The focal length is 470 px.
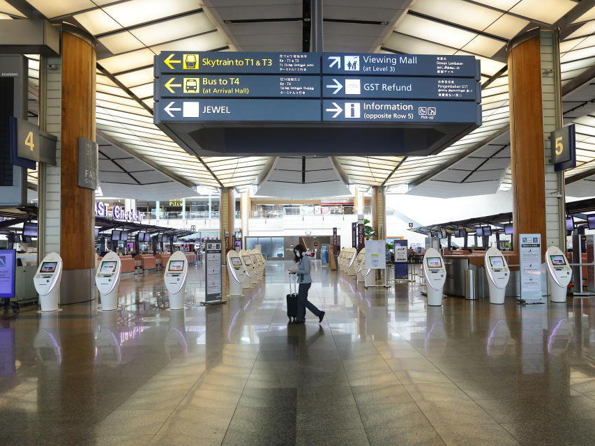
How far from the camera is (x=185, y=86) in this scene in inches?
279

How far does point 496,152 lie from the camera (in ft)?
79.4

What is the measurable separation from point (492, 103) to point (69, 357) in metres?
16.1

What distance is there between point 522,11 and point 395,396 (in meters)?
9.74

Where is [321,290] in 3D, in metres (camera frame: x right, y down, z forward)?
(0.75, 2.08, 14.27)

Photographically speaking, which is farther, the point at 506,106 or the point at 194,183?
the point at 194,183

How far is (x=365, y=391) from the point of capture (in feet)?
13.9

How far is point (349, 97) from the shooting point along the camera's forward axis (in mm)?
7206

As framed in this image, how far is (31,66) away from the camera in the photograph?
13.1m

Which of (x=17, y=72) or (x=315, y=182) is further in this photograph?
(x=315, y=182)

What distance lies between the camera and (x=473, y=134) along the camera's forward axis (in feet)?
66.6

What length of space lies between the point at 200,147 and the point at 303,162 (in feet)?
59.2

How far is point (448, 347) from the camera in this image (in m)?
6.01

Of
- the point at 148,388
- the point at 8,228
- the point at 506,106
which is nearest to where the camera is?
the point at 148,388

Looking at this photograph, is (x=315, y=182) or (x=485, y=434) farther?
(x=315, y=182)

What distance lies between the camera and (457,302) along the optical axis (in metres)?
10.8

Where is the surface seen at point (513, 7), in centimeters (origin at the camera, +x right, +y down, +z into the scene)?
(471, -470, 1012)

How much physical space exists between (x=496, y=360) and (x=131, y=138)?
1937cm

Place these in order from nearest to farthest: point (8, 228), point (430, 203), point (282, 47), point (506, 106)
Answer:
point (282, 47), point (506, 106), point (8, 228), point (430, 203)

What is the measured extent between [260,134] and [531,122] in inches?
290

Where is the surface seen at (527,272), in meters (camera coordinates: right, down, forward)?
(5.23, 1.13, 10.56)

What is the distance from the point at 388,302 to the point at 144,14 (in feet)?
28.3

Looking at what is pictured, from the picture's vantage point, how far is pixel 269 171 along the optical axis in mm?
28849
